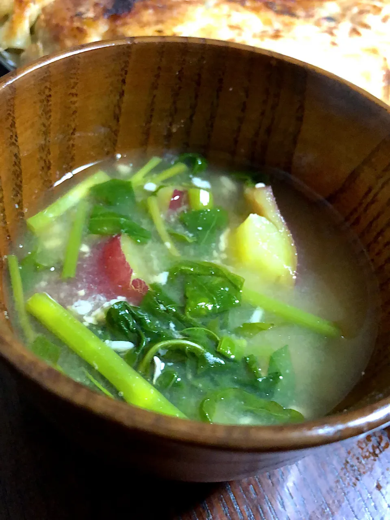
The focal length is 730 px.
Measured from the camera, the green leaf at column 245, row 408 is 17.8cm away.
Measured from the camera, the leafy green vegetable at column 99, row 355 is 17.9cm away.
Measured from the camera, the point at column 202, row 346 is 18.7cm away.
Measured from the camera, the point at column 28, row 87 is 18.6cm away.
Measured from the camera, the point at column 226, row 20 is 23.5cm away.
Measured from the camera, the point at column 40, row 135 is 20.1cm away.
